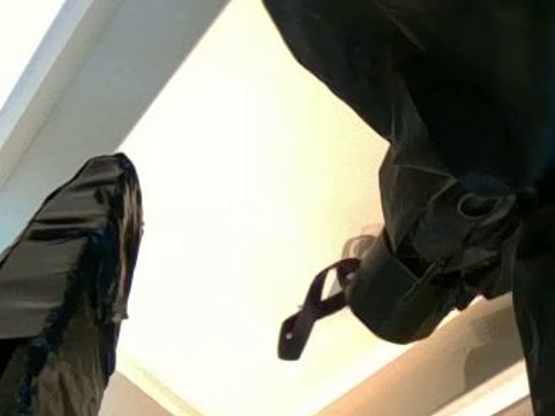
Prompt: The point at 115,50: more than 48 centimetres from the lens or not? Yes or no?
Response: no

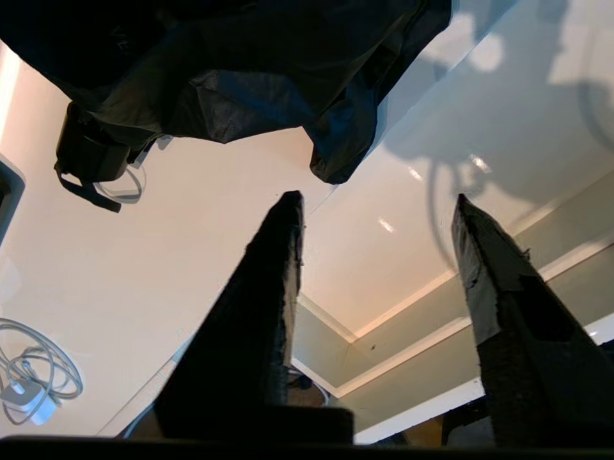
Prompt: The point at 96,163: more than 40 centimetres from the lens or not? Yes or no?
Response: no

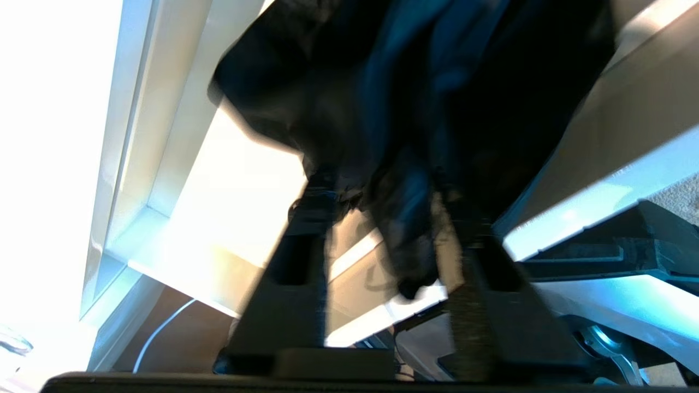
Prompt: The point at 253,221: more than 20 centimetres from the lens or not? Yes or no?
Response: yes

